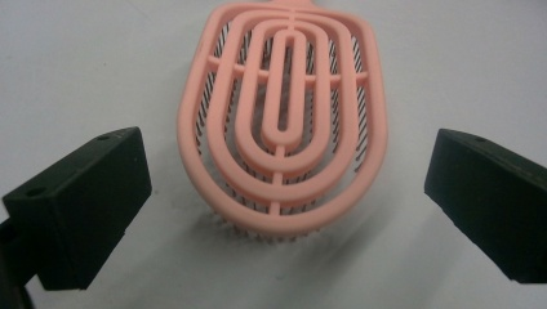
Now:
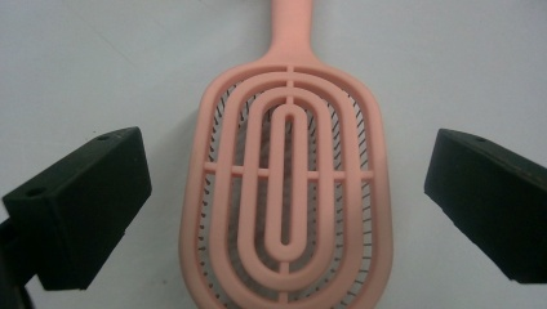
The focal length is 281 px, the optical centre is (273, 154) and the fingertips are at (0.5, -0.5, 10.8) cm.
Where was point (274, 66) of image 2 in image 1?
[276, 8]
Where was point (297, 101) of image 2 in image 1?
[298, 28]
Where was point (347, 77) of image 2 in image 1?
[348, 15]
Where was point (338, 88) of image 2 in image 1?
[338, 22]
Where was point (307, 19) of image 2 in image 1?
out of view
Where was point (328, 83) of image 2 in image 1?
[328, 18]
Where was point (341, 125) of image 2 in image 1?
[338, 47]
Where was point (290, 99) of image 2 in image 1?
[292, 27]
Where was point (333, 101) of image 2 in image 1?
[332, 30]
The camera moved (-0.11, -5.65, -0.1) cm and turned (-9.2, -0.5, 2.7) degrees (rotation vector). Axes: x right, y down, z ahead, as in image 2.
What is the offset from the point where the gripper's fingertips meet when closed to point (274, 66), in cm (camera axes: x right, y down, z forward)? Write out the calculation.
Same point in image 1: (276, 8)
Lens distortion: small
Corrected for the turn = (276, 8) rotated by (9.2, 0.5, -2.7) degrees = (270, -55)
Disparity in y = -55 − 66 = -121 px
Pixels from centre = -55 − 154 = -209 px
Depth = (focal length × move down − pixels from centre × move ahead) / disparity = (281 × (-5.65) − (-209) × (-0.1)) / (-121) = (-1587.65 − 20.9) / (-121) = -1608.55 / (-121) = 13.3 cm
Right of the camera = (x − centre x) × depth / focal length = (274 − 273) × 13.3 / 281 = 0.0 cm
Down from the camera = (y − centre y) × depth / focal length = (66 − 154) × 13.3 / 281 = -4.2 cm
Offset = (right, down, depth) − fingertips = (0.0, -4.2, 13.3) − (0.5, -0.5, 10.8) = (-0.5, -3.7, 2.5) cm
Between the fingers? no
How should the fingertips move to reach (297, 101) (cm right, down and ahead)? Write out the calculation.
Same point in image 1: (298, 28)
Lens distortion: small
Corrected for the turn = (298, 28) rotated by (9.2, 0.5, -2.7) degrees = (295, -32)
Disparity in y = -32 − 101 = -133 px
Pixels from centre = -32 − 154 = -186 px
Depth = (focal length × move down − pixels from centre × move ahead) / disparity = (281 × (-5.65) − (-186) × (-0.1)) / (-133) = (-1587.65 − 18.6) / (-133) = -1606.25 / (-133) = 12.1 cm
Right of the camera = (x − centre x) × depth / focal length = (297 − 273) × 12.1 / 281 = 1.0 cm
Down from the camera = (y − centre y) × depth / focal length = (101 − 154) × 12.1 / 281 = -2.3 cm
Offset = (right, down, depth) − fingertips = (1.0, -2.3, 12.1) − (0.5, -0.5, 10.8) = (0.5, -1.8, 1.3) cm
Between the fingers? no
